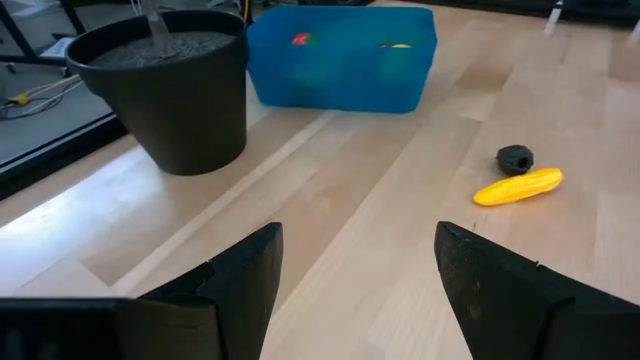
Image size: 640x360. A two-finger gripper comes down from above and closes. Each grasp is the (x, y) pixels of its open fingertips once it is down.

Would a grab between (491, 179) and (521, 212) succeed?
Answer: Yes

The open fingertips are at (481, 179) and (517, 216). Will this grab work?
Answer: Yes

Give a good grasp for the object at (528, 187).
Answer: [[490, 178], [523, 213]]

